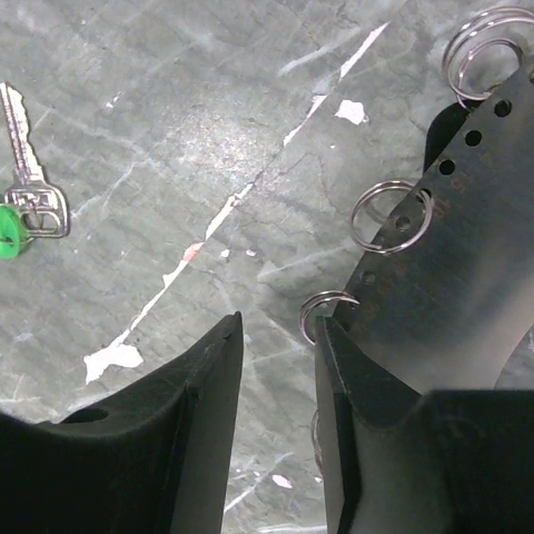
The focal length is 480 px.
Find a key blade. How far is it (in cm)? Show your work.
Position in the image: (28, 167)
Opposite edges: (5, 82), (31, 180)
Apparent size = √((31 − 5)² + (180 − 82)²) = 101 px
Actual size ≈ 3.2 cm
Distance = focal length × actual size ÷ apparent size = 480 × 3.2 ÷ 101 = 15.2 cm
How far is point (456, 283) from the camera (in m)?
0.137
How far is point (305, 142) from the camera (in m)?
0.139
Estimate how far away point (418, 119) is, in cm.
12.9
